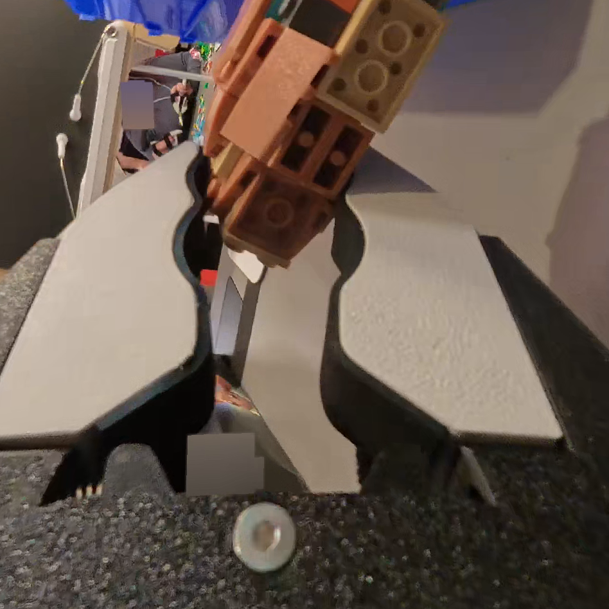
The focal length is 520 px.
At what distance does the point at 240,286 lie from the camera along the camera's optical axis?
530 mm

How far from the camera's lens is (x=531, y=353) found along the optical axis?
0.078m

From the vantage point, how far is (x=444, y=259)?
0.090m

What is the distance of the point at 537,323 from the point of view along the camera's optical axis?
82mm

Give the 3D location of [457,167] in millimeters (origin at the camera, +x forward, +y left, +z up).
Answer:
(209, -62, 58)

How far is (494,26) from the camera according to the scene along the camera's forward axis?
0.188m

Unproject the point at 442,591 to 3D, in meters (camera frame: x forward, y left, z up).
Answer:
(0.054, -0.012, -0.024)

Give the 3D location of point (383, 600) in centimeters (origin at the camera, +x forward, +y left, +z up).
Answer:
(5.3, -0.7, -2.5)

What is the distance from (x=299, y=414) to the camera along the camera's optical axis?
35.8 centimetres

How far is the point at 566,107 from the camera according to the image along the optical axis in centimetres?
15.8

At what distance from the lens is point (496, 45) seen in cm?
18.7

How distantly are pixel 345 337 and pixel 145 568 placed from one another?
37 millimetres

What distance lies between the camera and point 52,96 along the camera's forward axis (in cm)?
46.0
